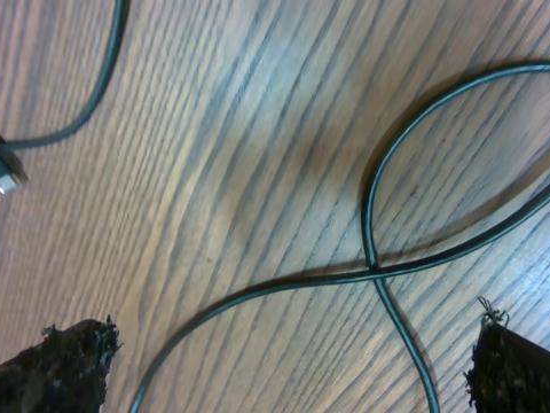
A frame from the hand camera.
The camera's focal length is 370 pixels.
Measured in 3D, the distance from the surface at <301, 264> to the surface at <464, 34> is 11.9cm.
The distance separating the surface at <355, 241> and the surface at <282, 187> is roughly 4.2cm.
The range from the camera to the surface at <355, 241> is 17.2cm.
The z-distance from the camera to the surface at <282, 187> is 17.0cm.
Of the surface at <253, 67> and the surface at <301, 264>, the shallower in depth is the surface at <253, 67>.
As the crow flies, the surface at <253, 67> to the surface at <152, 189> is 7.6cm.
